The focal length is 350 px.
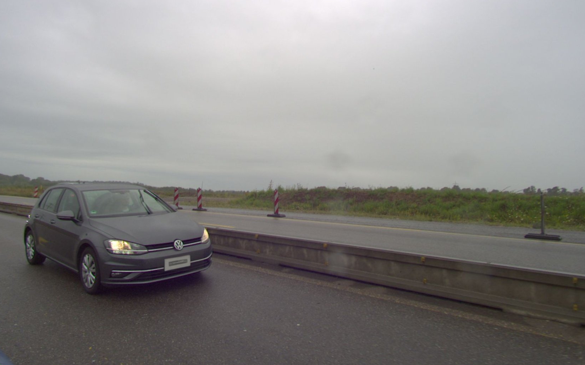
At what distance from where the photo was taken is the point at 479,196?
19.6 meters

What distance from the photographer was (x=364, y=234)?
34.0 ft

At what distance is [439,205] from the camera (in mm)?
19875

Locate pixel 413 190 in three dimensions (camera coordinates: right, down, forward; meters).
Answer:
(7.42, 0.47, 22.43)

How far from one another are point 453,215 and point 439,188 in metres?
3.42

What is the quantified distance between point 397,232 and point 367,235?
120 cm

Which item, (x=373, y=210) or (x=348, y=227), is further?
(x=373, y=210)

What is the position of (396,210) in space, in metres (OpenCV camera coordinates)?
(5.85, 1.54, 20.55)

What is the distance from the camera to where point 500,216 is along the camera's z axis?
17.4 meters

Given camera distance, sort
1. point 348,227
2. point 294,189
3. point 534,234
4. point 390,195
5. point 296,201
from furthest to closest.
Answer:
1. point 294,189
2. point 296,201
3. point 390,195
4. point 348,227
5. point 534,234

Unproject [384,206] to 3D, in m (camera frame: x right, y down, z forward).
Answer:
(5.38, 1.39, 21.31)

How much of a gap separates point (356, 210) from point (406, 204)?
2855 mm

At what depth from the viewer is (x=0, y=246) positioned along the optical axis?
800 cm

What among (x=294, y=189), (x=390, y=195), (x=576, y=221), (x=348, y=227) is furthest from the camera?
(x=294, y=189)

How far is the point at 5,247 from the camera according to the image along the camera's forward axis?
7718 mm

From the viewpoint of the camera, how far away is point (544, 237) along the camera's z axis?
10.1m

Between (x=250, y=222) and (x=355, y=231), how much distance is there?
4.27 m

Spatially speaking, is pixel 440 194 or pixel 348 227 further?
pixel 440 194

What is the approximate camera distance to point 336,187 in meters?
26.5

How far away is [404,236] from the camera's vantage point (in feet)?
32.9

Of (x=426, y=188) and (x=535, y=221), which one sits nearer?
(x=535, y=221)

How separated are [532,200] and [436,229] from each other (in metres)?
8.80

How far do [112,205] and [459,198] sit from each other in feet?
60.0
